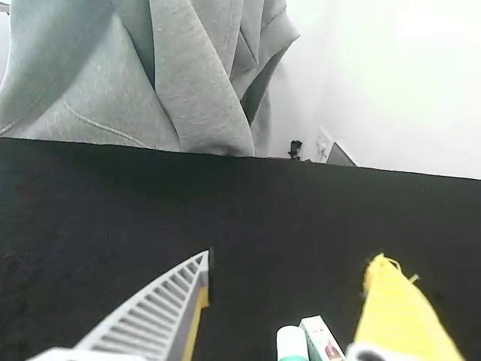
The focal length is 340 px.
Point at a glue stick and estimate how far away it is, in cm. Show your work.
Position in the image: (289, 345)
Edge pixels: (276, 343), (307, 343)
Span in the image = 307 - 276 = 31 px
Actual span ≈ 1.9 cm
Distance = focal length * actual span / span in the image = 340 * 1.9 / 31 = 20.8 cm
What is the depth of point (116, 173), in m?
0.379
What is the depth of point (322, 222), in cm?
37.0
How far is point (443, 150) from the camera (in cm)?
84.4
